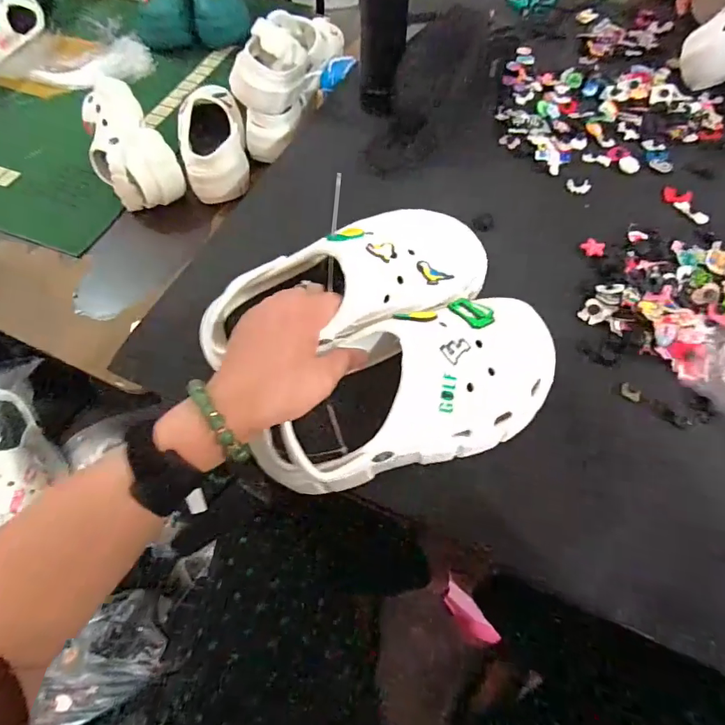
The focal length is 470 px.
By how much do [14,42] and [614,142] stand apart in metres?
1.130

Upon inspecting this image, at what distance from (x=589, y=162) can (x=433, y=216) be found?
0.343 metres

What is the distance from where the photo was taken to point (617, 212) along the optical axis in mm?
578

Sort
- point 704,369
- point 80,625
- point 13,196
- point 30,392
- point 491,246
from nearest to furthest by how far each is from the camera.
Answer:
point 80,625 < point 704,369 < point 491,246 < point 30,392 < point 13,196

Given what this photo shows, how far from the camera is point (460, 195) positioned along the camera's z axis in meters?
0.613

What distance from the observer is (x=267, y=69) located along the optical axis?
66.0 cm

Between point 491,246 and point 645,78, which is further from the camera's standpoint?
point 645,78

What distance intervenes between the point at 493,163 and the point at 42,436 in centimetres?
76.9

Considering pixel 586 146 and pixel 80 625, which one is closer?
pixel 80 625

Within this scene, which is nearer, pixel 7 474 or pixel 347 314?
pixel 347 314

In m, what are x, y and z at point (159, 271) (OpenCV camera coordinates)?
(-0.310, -0.140, 0.691)

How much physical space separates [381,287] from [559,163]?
406 millimetres

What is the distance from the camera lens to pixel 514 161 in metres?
0.630

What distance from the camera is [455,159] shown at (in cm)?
63.8

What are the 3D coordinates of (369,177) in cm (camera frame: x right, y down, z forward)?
(0.8, -24.9, 61.9)

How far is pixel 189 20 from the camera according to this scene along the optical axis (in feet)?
3.124

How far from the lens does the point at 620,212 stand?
0.577 meters

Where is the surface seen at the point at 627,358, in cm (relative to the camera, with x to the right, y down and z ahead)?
(26.0, -0.6, 48.0)

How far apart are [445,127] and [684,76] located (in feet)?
1.122

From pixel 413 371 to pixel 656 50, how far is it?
75.5 cm

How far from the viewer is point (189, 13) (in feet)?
3.117

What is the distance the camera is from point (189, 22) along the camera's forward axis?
95.2 cm

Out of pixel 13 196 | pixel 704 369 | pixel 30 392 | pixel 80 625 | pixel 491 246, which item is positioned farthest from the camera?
pixel 13 196
